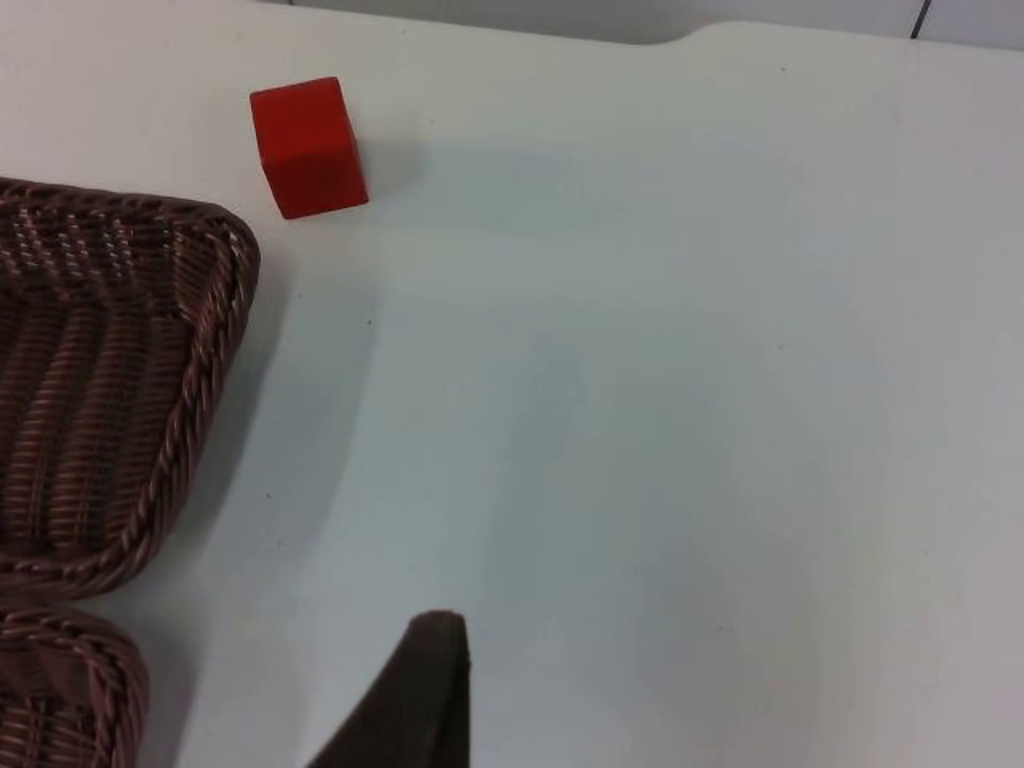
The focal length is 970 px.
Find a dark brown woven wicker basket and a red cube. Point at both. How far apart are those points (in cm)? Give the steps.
Dark brown woven wicker basket: pixel (125, 288), depth ≈ 50.1 cm
Red cube: pixel (304, 128), depth ≈ 51.4 cm
Gap in the image plane ≈ 12.3 cm
Depth gap = 51.4 − 50.1 = 1.3 cm
Total distance = √(gap in the image plane² + depth gap²) = √(12.3² + 1.3²) = 12.4 cm
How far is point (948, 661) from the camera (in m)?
0.426
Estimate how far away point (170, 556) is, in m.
0.464
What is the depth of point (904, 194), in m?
0.539
